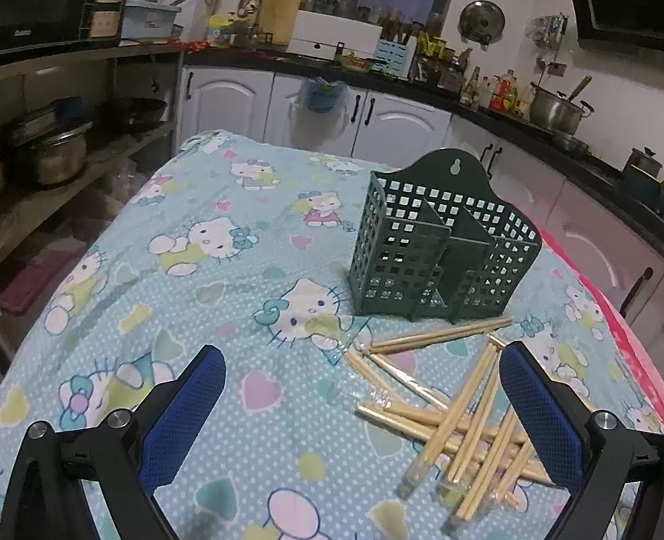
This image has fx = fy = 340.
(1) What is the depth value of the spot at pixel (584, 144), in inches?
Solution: approx. 30.9 inches
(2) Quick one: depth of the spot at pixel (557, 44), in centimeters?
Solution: approx. 121.4 centimeters
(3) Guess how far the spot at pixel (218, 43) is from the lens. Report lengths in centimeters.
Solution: approx. 146.7 centimeters
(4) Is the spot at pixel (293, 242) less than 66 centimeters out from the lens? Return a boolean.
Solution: true
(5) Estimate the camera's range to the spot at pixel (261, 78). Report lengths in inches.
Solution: approx. 48.6 inches
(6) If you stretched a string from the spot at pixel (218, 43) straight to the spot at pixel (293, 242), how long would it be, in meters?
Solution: approx. 1.714 meters
